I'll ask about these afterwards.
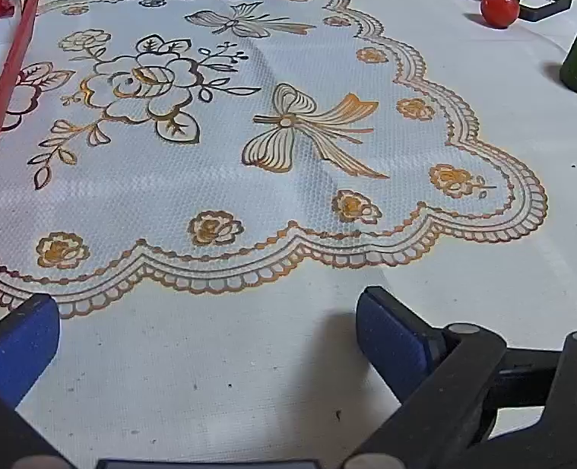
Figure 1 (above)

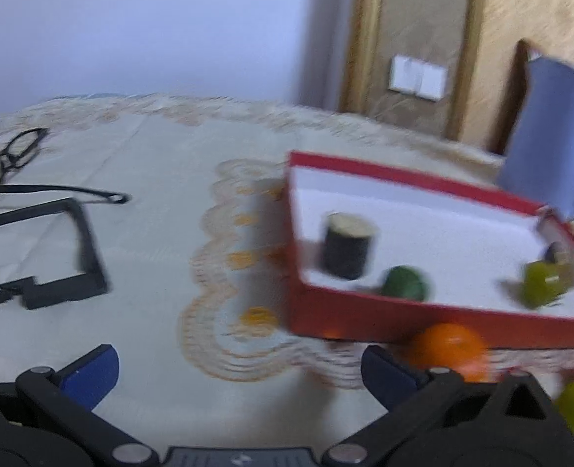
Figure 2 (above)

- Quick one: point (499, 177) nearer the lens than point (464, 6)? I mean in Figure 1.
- yes
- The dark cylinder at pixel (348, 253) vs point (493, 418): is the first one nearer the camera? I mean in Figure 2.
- no
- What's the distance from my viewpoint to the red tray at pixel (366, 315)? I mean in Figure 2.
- That's 0.171 m.
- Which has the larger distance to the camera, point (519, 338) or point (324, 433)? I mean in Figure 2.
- It's point (519, 338).
